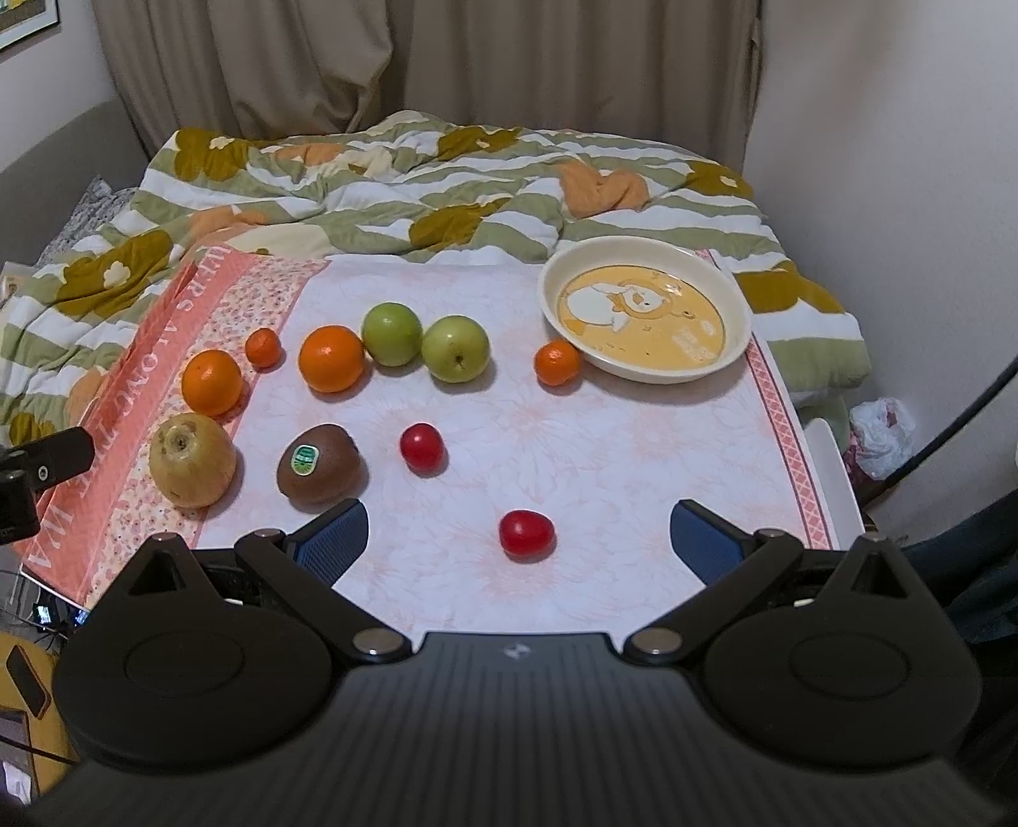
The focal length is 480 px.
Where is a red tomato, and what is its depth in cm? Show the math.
Location: (527, 535)
Edge pixels: (498, 536), (556, 536)
Apparent span = 556 - 498 = 58 px
Actual span ≈ 3.6 cm
Depth = focal length * actual span / apparent span = 480 * 3.6 / 58 = 29.8 cm
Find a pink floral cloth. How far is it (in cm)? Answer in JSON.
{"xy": [637, 445], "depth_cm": 35.1}
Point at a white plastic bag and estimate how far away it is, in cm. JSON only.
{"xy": [882, 432], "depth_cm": 66.8}
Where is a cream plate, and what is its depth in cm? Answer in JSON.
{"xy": [737, 319], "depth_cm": 41.2}
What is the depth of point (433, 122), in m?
1.239
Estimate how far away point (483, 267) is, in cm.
50.5
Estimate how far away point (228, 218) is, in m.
0.878
